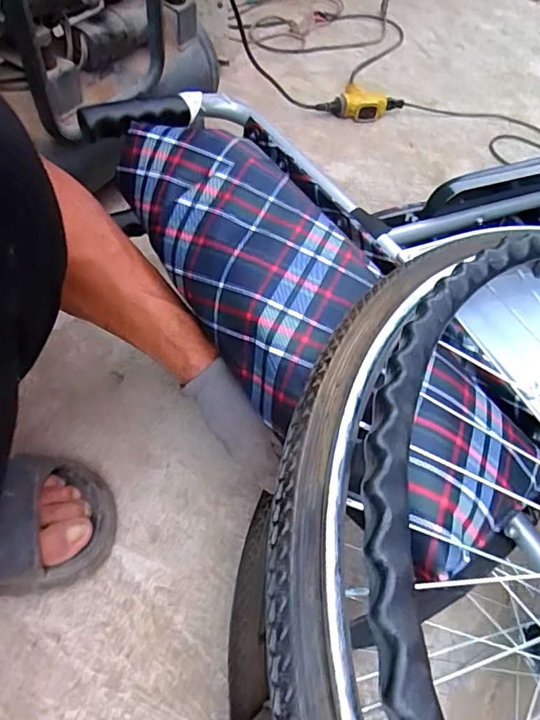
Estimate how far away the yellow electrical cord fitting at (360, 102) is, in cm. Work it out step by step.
Opposite edges: (316, 109), (404, 103)
Physical size ≈ 16.9 cm
Apparent size = √((404 - 316)² + (109 - 103)²) = 88 px
Focal length ≈ 510 px
Depth = focal length · physical size / apparent size = 510 · 16.9 / 88 = 97.9 cm
